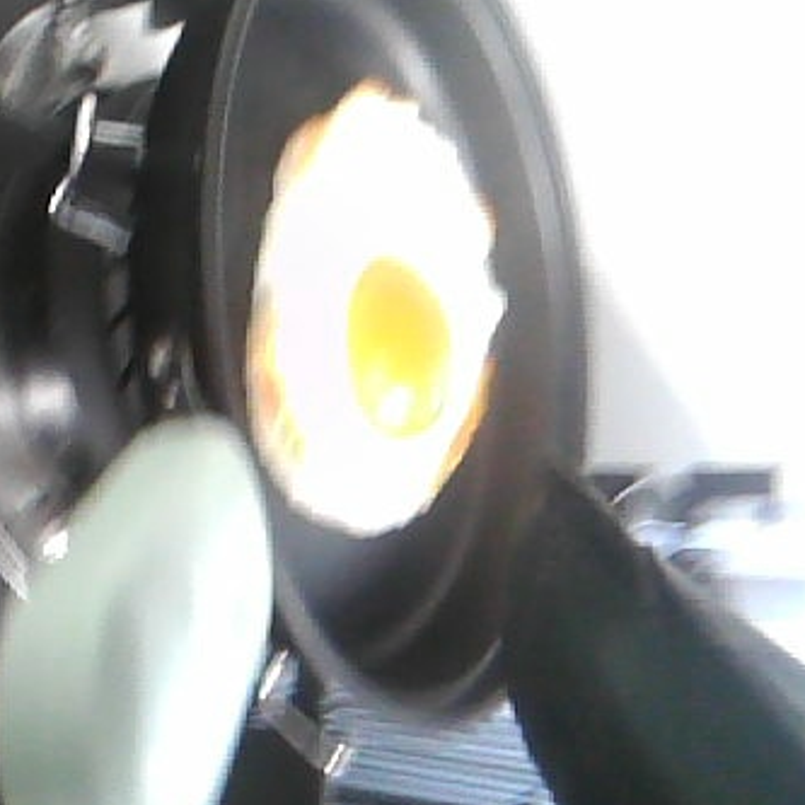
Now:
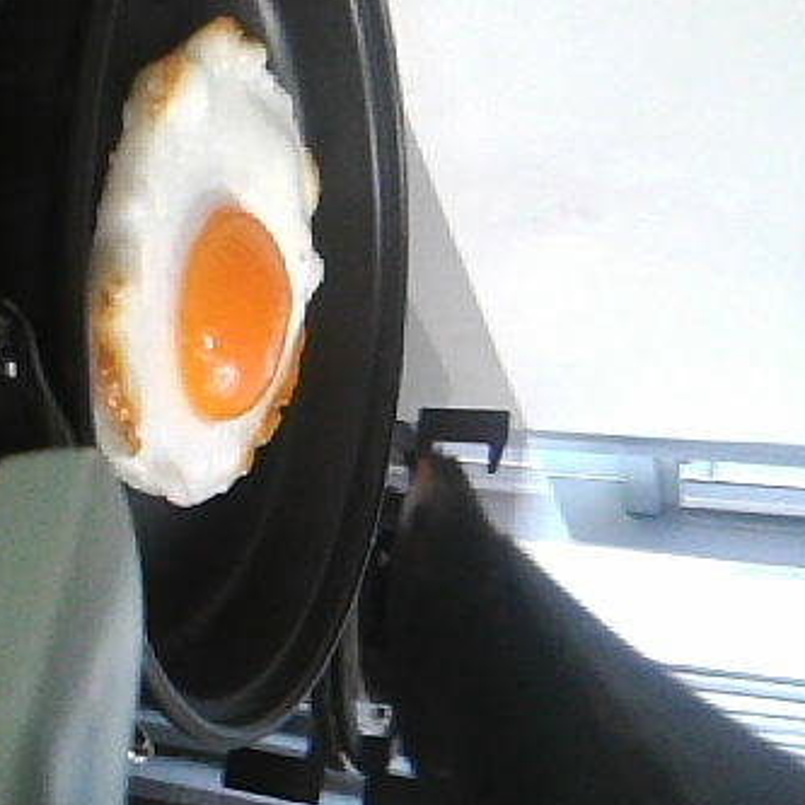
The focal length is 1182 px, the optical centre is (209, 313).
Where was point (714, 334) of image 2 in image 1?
out of view
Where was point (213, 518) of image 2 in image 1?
[411, 539]
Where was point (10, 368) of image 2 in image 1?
[172, 394]
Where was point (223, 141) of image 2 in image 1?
[379, 193]
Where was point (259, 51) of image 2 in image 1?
[408, 106]
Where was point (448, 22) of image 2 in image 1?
[660, 60]
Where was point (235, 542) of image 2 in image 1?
[435, 561]
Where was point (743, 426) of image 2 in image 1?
out of view
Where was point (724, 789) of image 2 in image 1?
on the gripper
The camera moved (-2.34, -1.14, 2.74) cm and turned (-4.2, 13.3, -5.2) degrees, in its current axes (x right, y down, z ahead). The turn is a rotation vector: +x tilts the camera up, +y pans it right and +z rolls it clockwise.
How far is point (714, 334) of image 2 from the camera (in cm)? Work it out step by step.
In image 1: out of view, so can't triangulate
Depth ≈ 87.9 cm
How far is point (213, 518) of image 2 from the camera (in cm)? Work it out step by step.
In image 1: (411, 539)
Lens distortion: small
Corrected for the turn = (411, 539) rotated by (4.2, -13.3, 5.2) degrees = (117, 453)
Shift in x = 117 - 213 = -96 px
Pixels from centre = 117 - 209 = -92 px
Depth = (focal length * move right - pixels from centre * move ahead) / shift = (1182 * (-2.34) - (-92) * 2.74) / (-96) = (-2765.88 - (-252.08)) / (-96) = -2513.8 / (-96) = 26.2 cm
